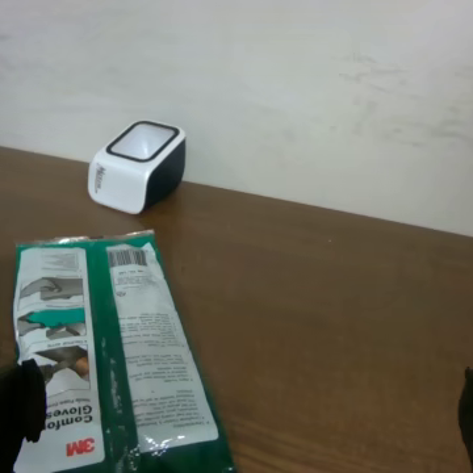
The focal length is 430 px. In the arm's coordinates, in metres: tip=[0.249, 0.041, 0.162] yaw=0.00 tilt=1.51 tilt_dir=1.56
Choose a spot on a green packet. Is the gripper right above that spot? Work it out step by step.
Green packet: at (132, 415)
Spot straight below the gripper: below the picture
Error right in the picture ≈ -0.055 m
Error up in the picture ≈ 0.116 m
Picture right, in the arm's axes = (cos(yaw), sin(yaw)) = (cos(0.00), sin(0.00)) = (1.000, 0.000)
Picture up, in the arm's axes = (-sin(yaw), cos(yaw)) = (0.000, 1.000)
Move = error right × picture right + error up × picture up = -0.055 × (1.000, 0.000) + 0.116 × (0.000, 1.000) = (-0.055, 0.116) m
Goal = tip + move = (0.249, 0.041) + (-0.055, 0.116) = (0.194, 0.157) m
Distance to move = √((-0.055)² + 0.116²) = 0.128 m
Lined up (within 0.02 m)? 0.128 ≥ 0.02, so no
